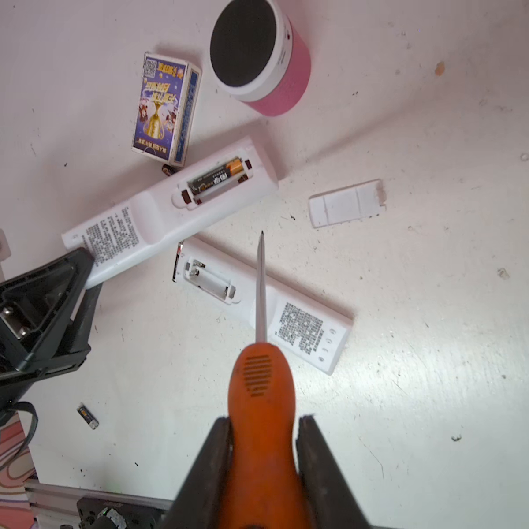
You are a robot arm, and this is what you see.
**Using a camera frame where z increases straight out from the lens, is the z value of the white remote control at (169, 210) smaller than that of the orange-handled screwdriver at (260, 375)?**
No

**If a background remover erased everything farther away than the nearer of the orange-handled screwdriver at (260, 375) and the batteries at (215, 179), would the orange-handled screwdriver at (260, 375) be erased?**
No

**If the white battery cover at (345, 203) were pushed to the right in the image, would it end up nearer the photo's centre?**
No

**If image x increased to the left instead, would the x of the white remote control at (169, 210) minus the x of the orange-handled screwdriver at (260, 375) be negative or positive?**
Positive

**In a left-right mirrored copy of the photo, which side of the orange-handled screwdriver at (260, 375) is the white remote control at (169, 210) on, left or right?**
Right

